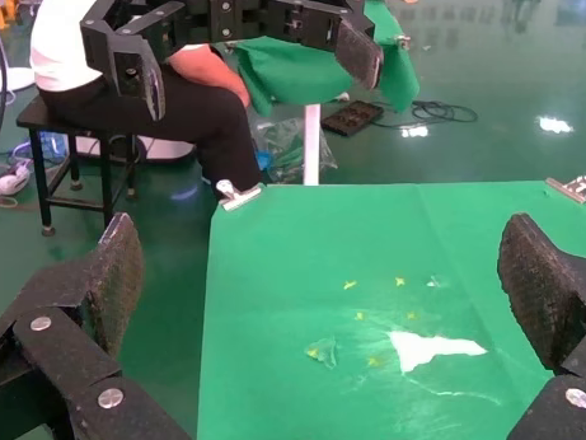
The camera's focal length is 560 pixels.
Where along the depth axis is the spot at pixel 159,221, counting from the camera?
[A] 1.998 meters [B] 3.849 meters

[A]

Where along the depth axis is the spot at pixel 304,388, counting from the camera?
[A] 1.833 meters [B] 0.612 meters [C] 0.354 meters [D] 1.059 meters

[B]

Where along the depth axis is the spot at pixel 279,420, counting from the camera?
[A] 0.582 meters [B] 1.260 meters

[A]

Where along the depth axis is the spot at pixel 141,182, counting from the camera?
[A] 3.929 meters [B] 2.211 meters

[B]

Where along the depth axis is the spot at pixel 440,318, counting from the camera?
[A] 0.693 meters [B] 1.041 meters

[A]

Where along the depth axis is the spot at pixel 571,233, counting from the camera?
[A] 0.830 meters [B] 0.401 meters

[A]

